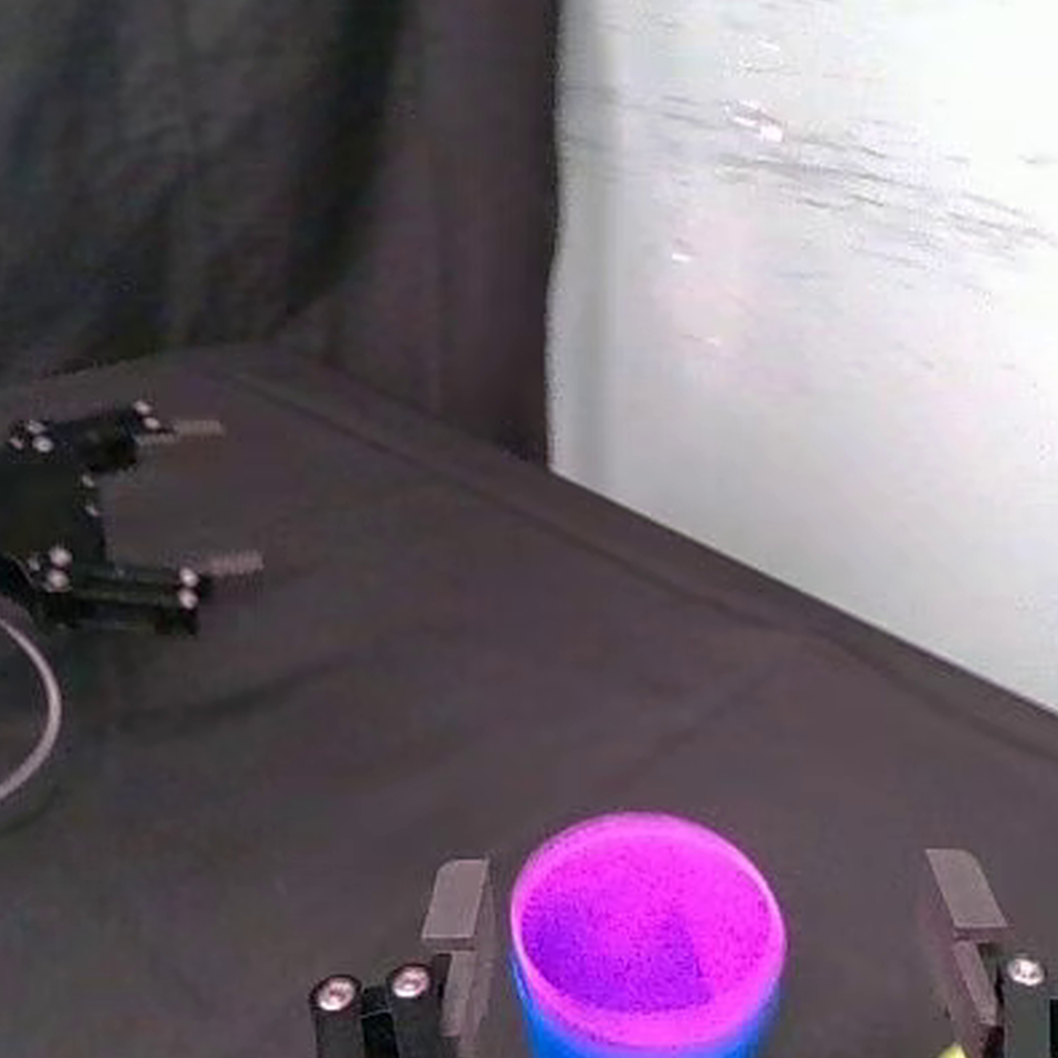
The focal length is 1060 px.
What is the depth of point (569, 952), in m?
0.270
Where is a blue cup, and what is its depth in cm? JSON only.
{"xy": [644, 925], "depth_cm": 28.1}
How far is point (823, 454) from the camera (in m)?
0.854
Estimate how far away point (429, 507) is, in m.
0.627
